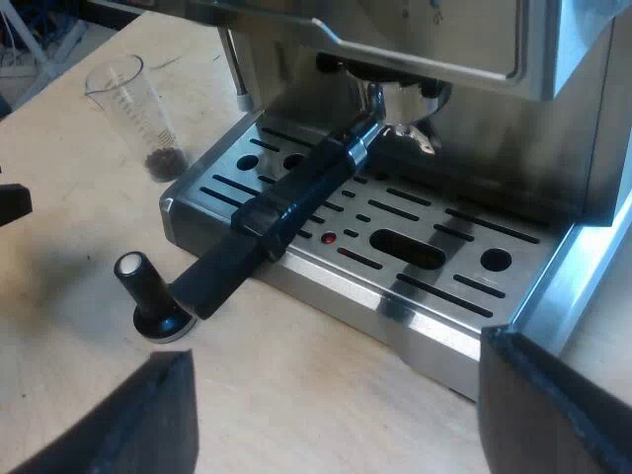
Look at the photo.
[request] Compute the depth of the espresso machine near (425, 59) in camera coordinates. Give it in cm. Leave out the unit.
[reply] 23.5
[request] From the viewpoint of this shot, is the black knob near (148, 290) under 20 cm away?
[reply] nope
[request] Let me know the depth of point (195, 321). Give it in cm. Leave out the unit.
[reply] 47.7
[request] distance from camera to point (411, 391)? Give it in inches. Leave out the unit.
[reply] 16.0
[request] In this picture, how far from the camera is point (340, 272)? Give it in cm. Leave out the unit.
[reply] 41.4
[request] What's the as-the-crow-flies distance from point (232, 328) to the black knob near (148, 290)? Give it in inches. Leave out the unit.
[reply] 2.7
